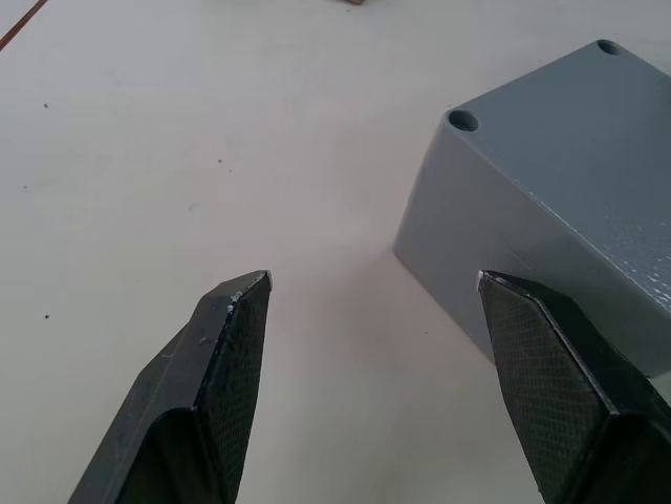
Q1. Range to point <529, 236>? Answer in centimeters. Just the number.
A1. 9.1

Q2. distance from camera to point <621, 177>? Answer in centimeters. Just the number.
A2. 9.2

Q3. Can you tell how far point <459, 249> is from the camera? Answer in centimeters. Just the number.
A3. 10.9

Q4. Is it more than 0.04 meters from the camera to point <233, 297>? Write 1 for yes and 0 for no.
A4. 1

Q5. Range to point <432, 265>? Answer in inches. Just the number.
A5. 4.9

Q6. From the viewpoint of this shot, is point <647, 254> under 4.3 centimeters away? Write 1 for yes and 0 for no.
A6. 0

